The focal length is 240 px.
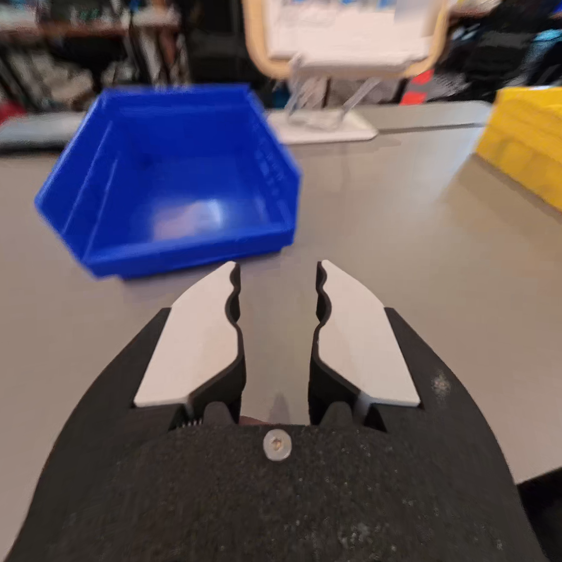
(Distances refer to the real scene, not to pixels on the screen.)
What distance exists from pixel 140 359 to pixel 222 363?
25 millimetres

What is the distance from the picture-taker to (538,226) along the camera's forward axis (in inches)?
13.53

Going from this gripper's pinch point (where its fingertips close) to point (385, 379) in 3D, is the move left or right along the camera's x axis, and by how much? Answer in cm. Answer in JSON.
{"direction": "right", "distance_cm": 3.1}

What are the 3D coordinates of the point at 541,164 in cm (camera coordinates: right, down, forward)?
(41.7, -18.7, 37.8)

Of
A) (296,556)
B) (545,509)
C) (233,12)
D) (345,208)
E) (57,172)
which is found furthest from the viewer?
(233,12)

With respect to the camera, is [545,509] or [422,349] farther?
[545,509]

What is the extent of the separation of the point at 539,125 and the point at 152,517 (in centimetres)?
60.5

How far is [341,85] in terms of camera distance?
3.240 m

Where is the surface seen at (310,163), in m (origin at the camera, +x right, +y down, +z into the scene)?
(0.055, -0.218, 0.438)

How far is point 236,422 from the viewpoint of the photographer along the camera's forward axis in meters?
0.178

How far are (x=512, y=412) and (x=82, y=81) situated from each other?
4.509 meters

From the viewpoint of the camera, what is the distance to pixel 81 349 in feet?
0.698

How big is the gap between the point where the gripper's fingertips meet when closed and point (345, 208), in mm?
256

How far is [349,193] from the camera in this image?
0.383m

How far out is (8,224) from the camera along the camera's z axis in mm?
311

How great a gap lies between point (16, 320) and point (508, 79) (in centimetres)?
353.0

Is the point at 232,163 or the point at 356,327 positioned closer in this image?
the point at 356,327

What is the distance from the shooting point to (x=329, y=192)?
381 millimetres

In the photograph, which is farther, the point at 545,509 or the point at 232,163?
the point at 232,163

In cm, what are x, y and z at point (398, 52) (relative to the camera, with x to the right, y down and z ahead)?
(19.9, -38.7, 39.9)

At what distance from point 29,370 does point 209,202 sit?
26.9 cm

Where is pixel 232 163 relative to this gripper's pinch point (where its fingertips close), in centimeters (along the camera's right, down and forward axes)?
(-8.6, -20.2, 28.3)

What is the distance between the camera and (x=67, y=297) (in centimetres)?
24.6

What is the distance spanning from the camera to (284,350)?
21.8 centimetres

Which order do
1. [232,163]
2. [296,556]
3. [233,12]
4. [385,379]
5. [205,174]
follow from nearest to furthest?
[296,556]
[385,379]
[205,174]
[232,163]
[233,12]

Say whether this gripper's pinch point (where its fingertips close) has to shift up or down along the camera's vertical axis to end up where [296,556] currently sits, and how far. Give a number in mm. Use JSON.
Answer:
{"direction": "down", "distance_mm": 52}

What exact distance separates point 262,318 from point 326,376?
17.2cm
